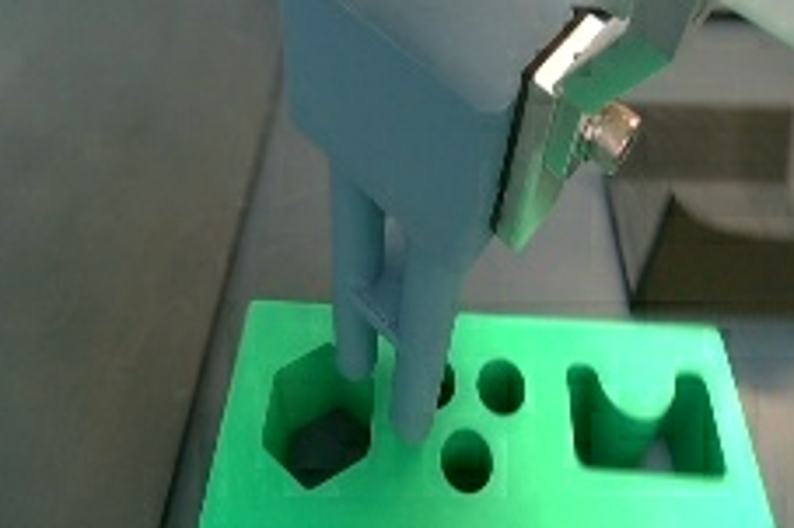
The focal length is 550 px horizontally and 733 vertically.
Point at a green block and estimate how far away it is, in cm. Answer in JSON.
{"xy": [578, 491], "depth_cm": 22.4}
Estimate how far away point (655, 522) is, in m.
0.22
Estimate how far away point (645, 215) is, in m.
0.34
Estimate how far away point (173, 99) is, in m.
0.35
